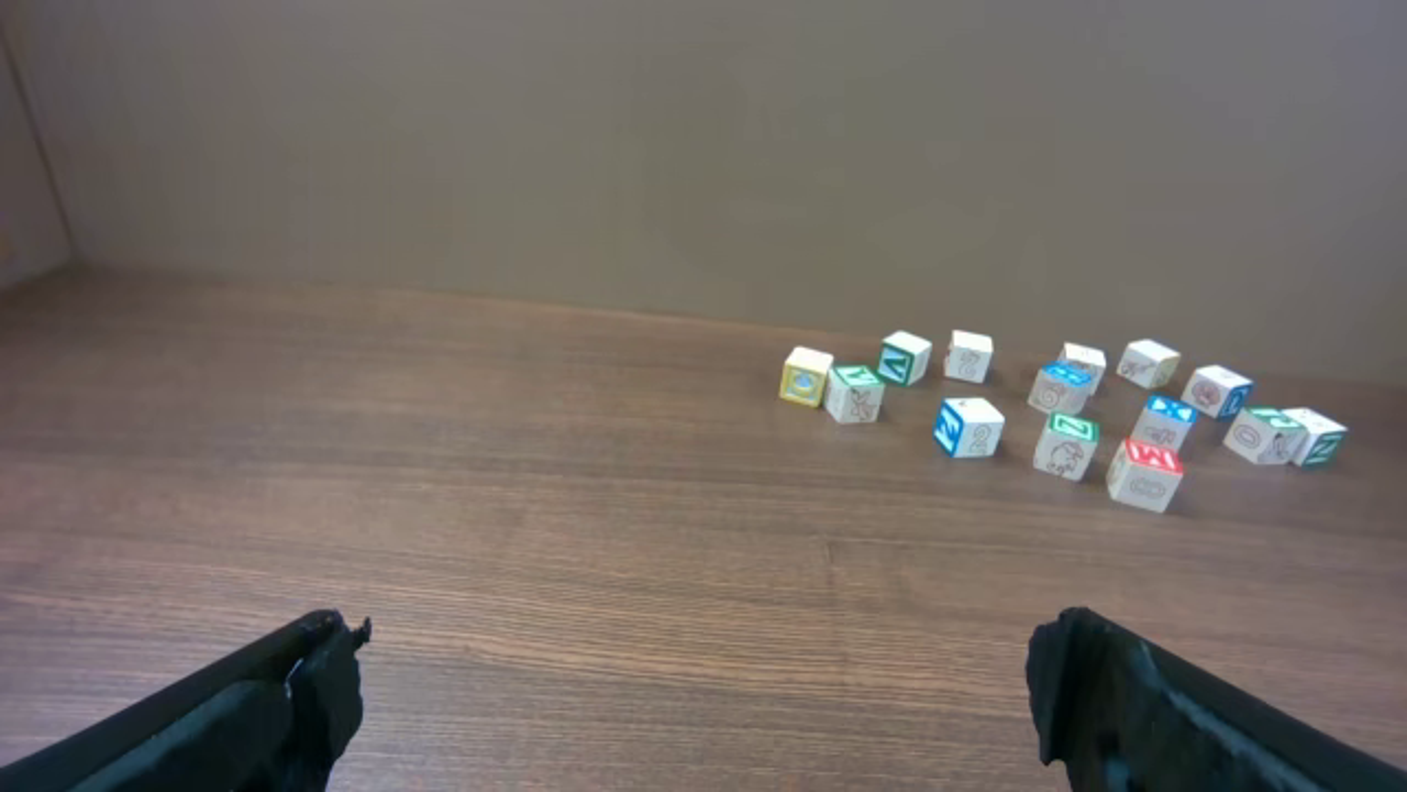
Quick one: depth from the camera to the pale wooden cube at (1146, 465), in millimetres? Approximately 429 mm.
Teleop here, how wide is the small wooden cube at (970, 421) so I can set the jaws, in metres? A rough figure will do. Approximately 0.04 m.
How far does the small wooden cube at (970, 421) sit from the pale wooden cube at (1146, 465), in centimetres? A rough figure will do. Approximately 10 cm.
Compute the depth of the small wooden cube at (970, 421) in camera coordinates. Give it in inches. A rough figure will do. Approximately 18 in.
